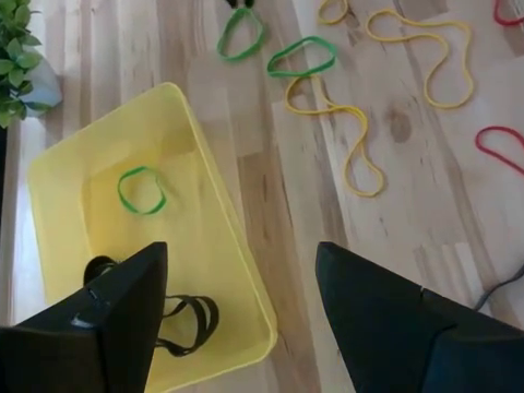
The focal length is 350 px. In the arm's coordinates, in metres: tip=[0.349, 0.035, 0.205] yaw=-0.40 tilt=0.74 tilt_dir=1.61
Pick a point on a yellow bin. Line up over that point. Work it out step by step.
Yellow bin: at (147, 134)
Where the gripper would land: (322, 293)
Error right in the picture ≈ -0.168 m
Error up in the picture ≈ 0.170 m
Picture right, in the arm's axes = (cos(yaw), sin(yaw)) = (cos(-0.40), sin(-0.40)) = (0.921, -0.389)
Picture up, in the arm's axes = (-sin(yaw), cos(yaw)) = (0.389, 0.921)
Move = error right × picture right + error up × picture up = -0.168 × (0.921, -0.389) + 0.170 × (0.389, 0.921) = (-0.089, 0.222) m
Target = tip + move = (0.349, 0.035) + (-0.089, 0.222) = (0.260, 0.257) m
Length of the move = √((-0.089)² + 0.222²) = 0.239 m
Lined up already (within 0.02 m)? 0.239 ≥ 0.02, so no
